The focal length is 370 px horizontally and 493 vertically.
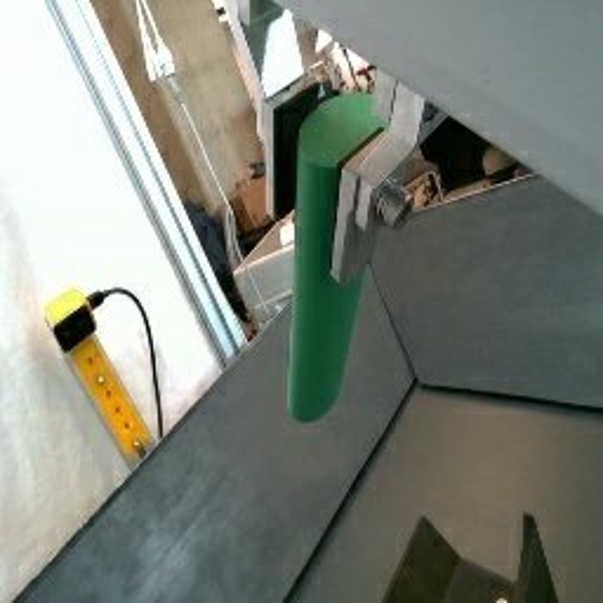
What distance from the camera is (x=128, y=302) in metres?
0.53

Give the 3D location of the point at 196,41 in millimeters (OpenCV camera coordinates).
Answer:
(-798, -1610, 2987)

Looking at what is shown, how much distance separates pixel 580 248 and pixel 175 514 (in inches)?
19.80

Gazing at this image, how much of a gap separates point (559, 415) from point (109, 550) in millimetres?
493

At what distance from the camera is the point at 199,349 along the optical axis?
584 mm

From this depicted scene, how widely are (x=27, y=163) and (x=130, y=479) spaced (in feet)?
1.09

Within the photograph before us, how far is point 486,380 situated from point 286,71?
1.405 feet

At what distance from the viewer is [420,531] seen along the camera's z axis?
1.099ft

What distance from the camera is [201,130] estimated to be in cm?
291.8

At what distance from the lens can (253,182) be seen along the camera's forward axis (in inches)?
111.76

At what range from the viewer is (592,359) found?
373 millimetres

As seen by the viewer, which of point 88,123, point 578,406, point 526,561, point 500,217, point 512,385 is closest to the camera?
point 526,561

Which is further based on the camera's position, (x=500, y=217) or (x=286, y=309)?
(x=286, y=309)

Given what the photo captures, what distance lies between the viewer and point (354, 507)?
0.44m

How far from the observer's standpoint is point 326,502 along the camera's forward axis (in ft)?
1.46

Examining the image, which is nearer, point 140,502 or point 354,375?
point 140,502

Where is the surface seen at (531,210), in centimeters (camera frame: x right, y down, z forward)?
(28.8, -8.5, 44.5)

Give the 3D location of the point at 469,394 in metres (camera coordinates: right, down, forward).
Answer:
(0.227, 0.088, 0.474)

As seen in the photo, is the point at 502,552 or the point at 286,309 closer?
the point at 502,552

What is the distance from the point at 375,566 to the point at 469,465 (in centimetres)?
13.2

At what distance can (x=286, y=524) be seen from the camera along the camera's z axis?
0.43 meters

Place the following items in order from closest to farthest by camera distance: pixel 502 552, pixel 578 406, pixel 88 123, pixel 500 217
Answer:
pixel 502 552
pixel 578 406
pixel 500 217
pixel 88 123

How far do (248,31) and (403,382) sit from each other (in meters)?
0.49
